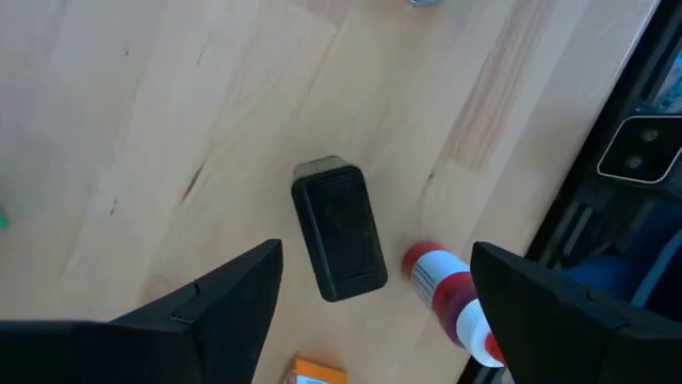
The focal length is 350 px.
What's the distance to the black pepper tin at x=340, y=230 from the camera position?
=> 14.6 cm or so.
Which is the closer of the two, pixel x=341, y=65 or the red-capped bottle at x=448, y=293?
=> Closer: the red-capped bottle at x=448, y=293
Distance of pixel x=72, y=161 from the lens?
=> Roughly 20.4 cm.
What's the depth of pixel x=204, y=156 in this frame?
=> Around 21.3 cm.
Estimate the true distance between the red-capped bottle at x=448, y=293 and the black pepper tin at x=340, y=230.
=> Around 7.0 cm, point to point.
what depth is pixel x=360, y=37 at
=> 21.3 cm from the camera.
